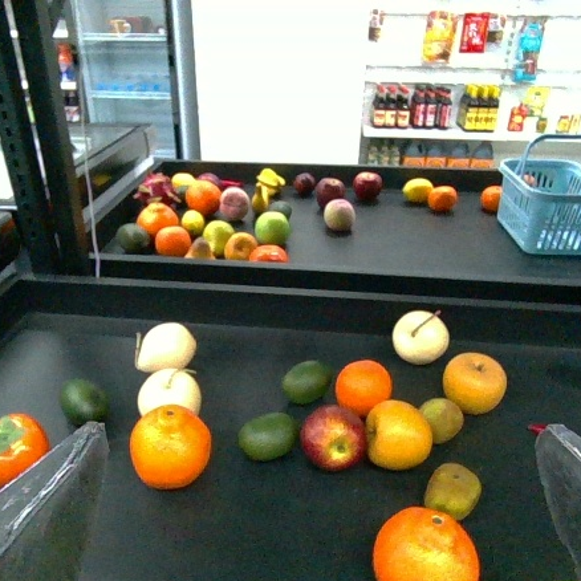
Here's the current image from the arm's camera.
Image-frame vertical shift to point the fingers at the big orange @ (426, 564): Down.
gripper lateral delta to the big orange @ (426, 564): 13 cm right.
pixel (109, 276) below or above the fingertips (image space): Above.
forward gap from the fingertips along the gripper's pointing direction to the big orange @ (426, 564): 23 cm.
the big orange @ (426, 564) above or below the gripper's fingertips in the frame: Below.
